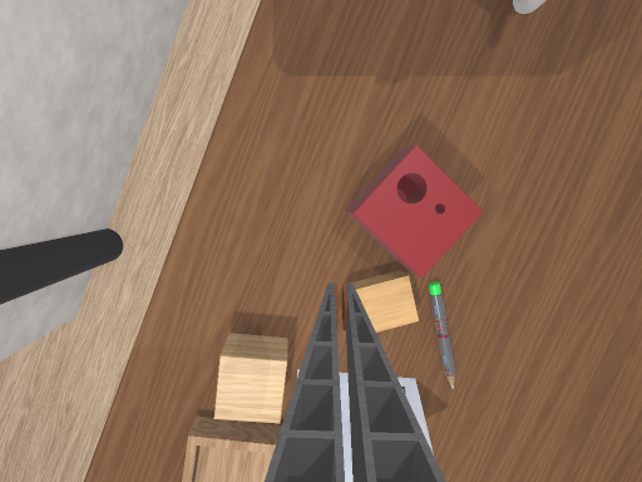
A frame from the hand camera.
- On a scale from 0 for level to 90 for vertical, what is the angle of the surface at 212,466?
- About 0 deg
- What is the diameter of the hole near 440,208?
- About 9 mm
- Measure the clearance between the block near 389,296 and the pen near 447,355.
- About 21 mm
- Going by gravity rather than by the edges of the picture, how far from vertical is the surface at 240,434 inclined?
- About 1 deg
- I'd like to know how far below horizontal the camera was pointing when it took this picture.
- About 82 deg
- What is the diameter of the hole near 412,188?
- About 25 mm
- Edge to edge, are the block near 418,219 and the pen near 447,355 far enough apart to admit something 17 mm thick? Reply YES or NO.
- YES
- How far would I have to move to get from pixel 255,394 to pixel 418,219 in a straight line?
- About 195 mm
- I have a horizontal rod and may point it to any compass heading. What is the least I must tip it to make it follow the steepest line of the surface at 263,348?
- About 90 deg
